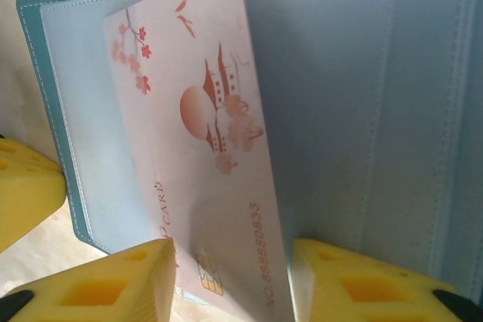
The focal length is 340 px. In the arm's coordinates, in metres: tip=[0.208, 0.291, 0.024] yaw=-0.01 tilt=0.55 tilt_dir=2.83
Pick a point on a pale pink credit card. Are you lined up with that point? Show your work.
Pale pink credit card: at (206, 141)
Spot straight below the gripper: (234, 253)
Gap right in the image ≈ -0.009 m
Gap up in the image ≈ 0.031 m
Image right, in the arm's axes = (cos(yaw), sin(yaw)) = (cos(-0.01), sin(-0.01)) = (1.000, -0.010)
Image up, in the arm's axes = (-sin(yaw), cos(yaw)) = (0.010, 1.000)
Move = gap right · image right + gap up · image up = -0.009 · (1.000, -0.010) + 0.031 · (0.010, 1.000) = (-0.009, 0.031) m
Target = tip + move = (0.208, 0.291) + (-0.009, 0.031) = (0.199, 0.322) m
Length of the move = √((-0.009)² + 0.031²) = 0.032 m
Lined up (within 0.02 m)? 0.032 ≥ 0.02, so no
